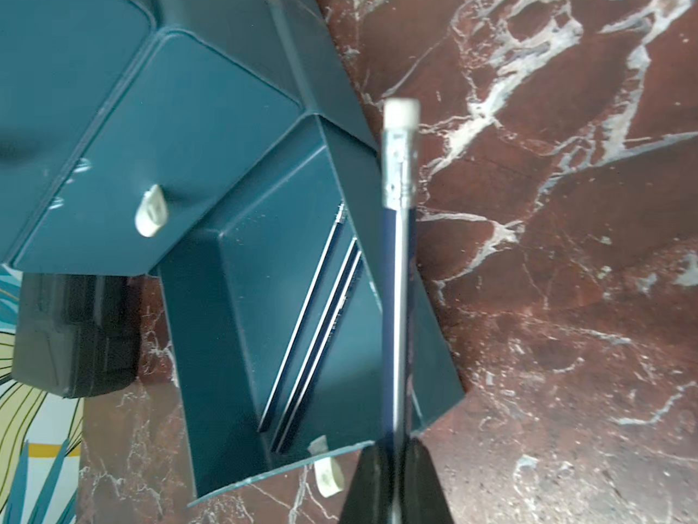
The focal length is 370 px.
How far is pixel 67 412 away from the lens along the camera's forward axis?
0.591m

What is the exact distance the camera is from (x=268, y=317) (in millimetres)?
316

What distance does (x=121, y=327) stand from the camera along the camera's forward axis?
1.447ft

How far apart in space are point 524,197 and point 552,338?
0.074 m

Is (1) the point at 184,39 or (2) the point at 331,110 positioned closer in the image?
(1) the point at 184,39

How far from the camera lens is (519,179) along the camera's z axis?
0.664 feet

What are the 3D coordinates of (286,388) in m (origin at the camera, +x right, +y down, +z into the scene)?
(-0.047, 0.093, 0.299)

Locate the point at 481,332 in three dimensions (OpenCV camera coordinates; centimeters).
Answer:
(7.9, 3.8, 21.0)

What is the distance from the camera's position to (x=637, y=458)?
0.159 meters

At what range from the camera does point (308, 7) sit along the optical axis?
0.284 m

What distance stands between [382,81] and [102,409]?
49.3 centimetres

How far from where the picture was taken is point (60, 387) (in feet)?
1.345

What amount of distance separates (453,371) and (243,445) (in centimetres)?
17.9

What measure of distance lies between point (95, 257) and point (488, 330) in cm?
25.0

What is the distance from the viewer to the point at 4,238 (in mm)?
220

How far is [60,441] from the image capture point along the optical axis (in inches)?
22.83

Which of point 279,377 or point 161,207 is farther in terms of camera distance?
point 279,377

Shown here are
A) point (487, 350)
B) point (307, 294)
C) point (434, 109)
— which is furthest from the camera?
point (307, 294)

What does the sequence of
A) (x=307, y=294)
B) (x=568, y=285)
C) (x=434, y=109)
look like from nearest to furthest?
1. (x=568, y=285)
2. (x=434, y=109)
3. (x=307, y=294)

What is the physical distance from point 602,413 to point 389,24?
0.273 meters

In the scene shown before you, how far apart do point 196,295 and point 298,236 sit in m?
0.098

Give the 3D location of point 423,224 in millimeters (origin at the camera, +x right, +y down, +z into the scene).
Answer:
(50, -24, 239)

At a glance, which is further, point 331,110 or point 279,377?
point 279,377
